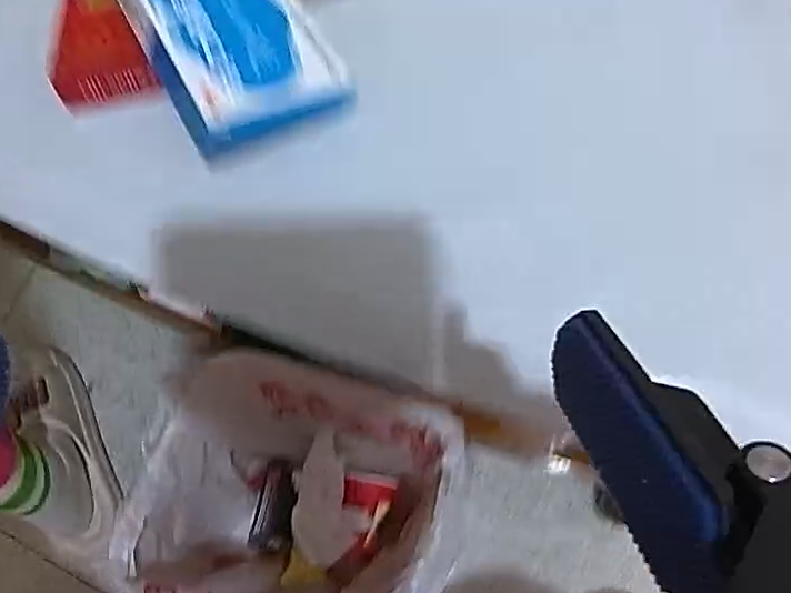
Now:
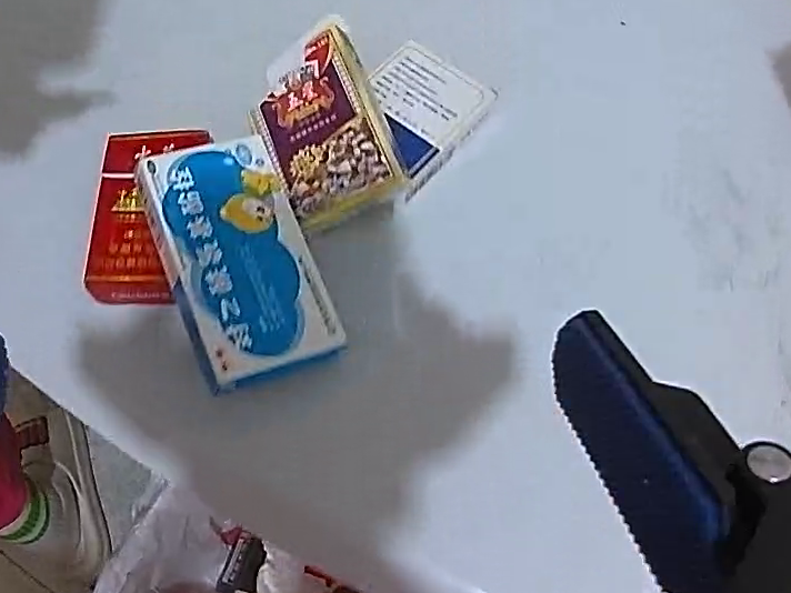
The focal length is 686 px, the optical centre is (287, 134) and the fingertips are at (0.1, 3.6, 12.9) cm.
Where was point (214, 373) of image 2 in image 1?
[204, 122]
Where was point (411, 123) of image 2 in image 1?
out of view
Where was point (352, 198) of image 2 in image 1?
out of view
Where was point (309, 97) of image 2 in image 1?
out of view
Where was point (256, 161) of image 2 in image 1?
out of view
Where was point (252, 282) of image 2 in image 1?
[237, 26]
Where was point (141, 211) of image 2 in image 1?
out of view
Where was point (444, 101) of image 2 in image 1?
out of view
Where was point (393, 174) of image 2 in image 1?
out of view
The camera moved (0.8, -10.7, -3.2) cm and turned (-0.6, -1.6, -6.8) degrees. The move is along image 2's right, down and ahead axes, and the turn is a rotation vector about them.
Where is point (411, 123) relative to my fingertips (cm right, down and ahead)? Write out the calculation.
In image 1: out of view, so can't triangulate
Depth ≈ 34.2 cm
Right of the camera = (x − centre x) × depth / focal length = (411 − 287) × 34.2 / 686 = 6.2 cm
Down from the camera = (y − centre y) × depth / focal length = (123 − 134) × 34.2 / 686 = -0.5 cm
From the fingertips = (right, down, depth) − fingertips = (6.2, -0.5, 34.2) − (0.1, 3.6, 12.9) = (6.1, -4.1, 21.3) cm
Between the fingers? no
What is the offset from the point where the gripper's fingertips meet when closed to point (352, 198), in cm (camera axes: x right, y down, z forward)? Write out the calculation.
In image 1: out of view, so can't triangulate
Depth ≈ 30.8 cm
Right of the camera = (x − centre x) × depth / focal length = (352 − 287) × 30.8 / 686 = 2.9 cm
Down from the camera = (y − centre y) × depth / focal length = (198 − 134) × 30.8 / 686 = 2.9 cm
From the fingertips = (right, down, depth) − fingertips = (2.9, 2.9, 30.8) − (0.1, 3.6, 12.9) = (2.8, -0.7, 17.9) cm
Between the fingers? no
